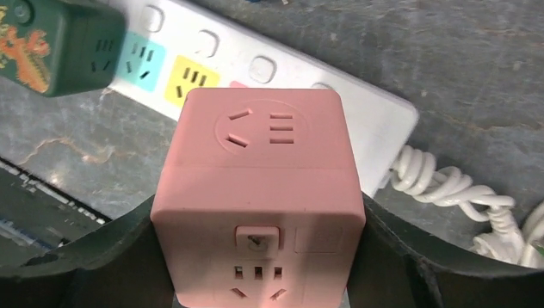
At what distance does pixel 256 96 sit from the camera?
0.134m

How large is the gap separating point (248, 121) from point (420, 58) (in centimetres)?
17.3

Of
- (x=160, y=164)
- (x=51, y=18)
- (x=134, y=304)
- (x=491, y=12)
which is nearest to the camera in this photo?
(x=134, y=304)

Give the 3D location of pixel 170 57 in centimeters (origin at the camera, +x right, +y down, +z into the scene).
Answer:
(-7.0, -6.7, 25.3)

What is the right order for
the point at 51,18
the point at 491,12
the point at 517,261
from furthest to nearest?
1. the point at 517,261
2. the point at 491,12
3. the point at 51,18

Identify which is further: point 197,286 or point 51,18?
point 51,18

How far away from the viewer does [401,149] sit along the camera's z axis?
24.1 cm

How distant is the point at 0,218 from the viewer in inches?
14.28

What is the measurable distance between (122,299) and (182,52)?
0.198m

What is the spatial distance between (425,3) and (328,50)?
6.8cm

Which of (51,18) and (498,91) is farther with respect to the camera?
(498,91)

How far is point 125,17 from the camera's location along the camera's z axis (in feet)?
0.825

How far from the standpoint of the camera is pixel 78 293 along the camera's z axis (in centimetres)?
6.2

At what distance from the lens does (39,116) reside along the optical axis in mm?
324

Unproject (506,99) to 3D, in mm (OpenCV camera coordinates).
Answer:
(154, -36, 245)

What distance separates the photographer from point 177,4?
24.2 cm

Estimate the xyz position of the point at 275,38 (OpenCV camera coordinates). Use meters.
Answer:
(0.003, -0.083, 0.264)

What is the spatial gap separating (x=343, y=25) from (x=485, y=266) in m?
0.213

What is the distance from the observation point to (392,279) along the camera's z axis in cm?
8.6

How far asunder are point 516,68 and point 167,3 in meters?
0.230

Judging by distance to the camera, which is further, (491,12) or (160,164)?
(160,164)

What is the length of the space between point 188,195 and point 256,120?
3.7 centimetres

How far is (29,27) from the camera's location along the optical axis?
20.3 centimetres
